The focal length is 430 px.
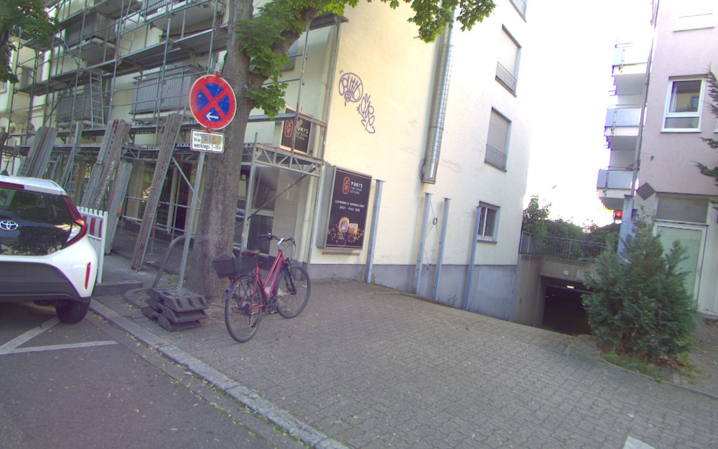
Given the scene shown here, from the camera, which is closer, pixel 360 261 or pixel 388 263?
pixel 360 261

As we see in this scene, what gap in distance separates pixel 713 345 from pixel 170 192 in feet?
43.0

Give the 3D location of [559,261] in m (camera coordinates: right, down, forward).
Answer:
(9.83, 1.74, 20.80)

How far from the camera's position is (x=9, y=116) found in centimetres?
2231

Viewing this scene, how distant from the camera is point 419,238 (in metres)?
11.7

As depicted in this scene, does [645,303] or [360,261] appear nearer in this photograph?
[645,303]

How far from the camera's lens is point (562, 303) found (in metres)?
29.9

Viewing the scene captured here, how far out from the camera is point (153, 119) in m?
11.8

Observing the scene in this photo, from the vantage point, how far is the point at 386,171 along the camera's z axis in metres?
10.2

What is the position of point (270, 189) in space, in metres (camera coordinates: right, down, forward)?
(-1.99, -0.76, 9.77)

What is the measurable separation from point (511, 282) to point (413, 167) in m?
8.96

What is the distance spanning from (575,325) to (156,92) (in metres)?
24.9

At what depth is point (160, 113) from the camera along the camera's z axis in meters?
11.2

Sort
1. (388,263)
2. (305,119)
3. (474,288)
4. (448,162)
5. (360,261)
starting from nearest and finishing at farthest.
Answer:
(305,119) → (360,261) → (388,263) → (448,162) → (474,288)

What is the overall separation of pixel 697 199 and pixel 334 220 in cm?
984

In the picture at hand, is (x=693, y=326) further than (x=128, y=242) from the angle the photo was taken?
No

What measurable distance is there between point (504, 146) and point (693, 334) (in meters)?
11.3

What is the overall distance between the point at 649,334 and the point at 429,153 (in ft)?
22.5

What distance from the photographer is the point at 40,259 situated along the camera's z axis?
4269 mm

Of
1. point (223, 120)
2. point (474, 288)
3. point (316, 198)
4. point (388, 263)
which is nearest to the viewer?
point (223, 120)

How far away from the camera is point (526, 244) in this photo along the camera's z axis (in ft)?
64.1

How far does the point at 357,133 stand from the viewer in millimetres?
9301

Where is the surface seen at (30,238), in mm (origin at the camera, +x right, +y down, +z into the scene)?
(-3180, 128, 4224)
